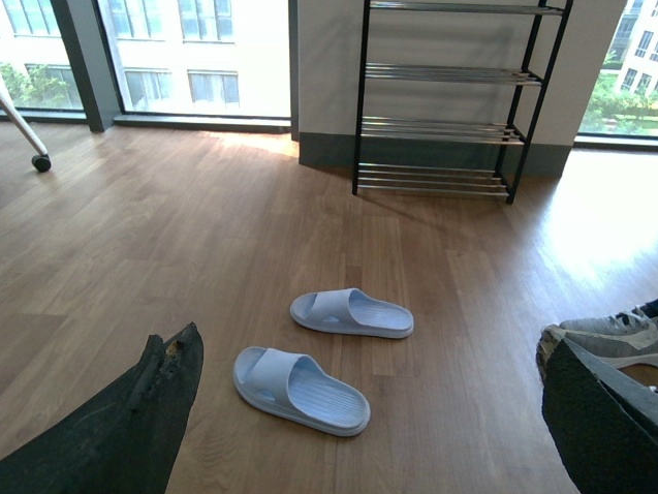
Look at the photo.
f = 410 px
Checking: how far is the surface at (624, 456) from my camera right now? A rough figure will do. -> 7 cm
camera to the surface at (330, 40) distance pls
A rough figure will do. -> 119 cm
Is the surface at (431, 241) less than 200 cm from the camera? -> yes
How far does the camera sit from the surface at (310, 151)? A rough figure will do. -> 140 cm
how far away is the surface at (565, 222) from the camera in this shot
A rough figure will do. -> 116 cm
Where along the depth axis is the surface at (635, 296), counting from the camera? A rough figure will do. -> 88 cm
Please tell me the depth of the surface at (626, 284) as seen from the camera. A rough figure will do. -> 91 cm
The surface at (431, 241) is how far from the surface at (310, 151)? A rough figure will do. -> 56 cm
